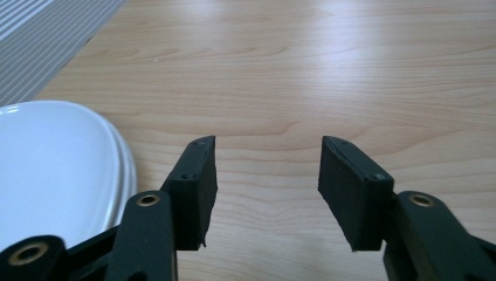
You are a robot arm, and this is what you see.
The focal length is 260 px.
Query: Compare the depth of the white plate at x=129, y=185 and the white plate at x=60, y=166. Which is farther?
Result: the white plate at x=60, y=166
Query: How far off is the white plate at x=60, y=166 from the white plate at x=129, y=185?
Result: 7.0 cm
